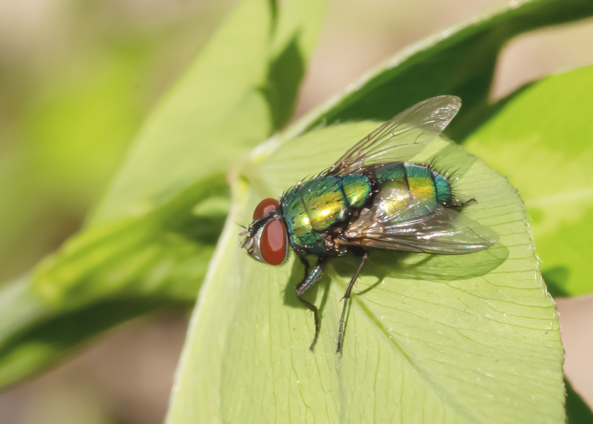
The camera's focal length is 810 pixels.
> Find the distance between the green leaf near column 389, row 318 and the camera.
roughly 2.8 centimeters
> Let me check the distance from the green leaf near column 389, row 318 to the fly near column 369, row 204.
roughly 0.7 centimeters
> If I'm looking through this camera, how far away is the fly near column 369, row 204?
roughly 3.4 centimeters
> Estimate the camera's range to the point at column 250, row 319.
roughly 3.1 centimeters
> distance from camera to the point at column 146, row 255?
roughly 3.9 centimeters
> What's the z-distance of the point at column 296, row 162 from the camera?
roughly 3.4 centimeters
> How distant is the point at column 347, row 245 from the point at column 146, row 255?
roughly 1.1 centimeters
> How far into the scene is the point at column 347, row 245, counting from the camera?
roughly 3.4 centimeters
